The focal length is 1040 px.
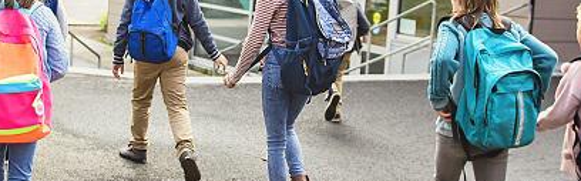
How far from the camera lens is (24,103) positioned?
4312mm

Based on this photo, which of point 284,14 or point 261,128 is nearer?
point 284,14

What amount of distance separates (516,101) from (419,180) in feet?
9.66

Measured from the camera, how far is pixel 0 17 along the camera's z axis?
4354 millimetres

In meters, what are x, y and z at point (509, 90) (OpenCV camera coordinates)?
(0.95, 0.00, 4.61)

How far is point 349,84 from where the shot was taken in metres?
12.2

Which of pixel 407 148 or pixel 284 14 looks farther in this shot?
pixel 407 148

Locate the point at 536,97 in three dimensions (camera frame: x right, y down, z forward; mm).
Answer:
(1090, 31, 4714)

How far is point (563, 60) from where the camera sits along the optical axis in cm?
1537

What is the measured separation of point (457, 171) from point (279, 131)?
1.04 m

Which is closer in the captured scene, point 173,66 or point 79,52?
point 173,66

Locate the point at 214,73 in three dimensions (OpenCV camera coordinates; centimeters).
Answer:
(-143, -32, 1941)

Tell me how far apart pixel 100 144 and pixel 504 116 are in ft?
13.4

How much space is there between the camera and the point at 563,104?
16.2 ft

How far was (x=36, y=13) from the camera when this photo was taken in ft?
14.8

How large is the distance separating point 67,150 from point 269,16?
2.83 m

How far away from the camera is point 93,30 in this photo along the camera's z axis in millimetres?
30811

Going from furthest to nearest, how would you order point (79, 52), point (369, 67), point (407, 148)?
point (79, 52) > point (369, 67) > point (407, 148)

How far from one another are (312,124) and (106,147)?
228cm

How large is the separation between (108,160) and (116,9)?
62.4 ft

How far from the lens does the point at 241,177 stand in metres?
7.12

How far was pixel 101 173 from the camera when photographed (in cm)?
691

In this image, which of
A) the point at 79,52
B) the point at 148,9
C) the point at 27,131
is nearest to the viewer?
the point at 27,131
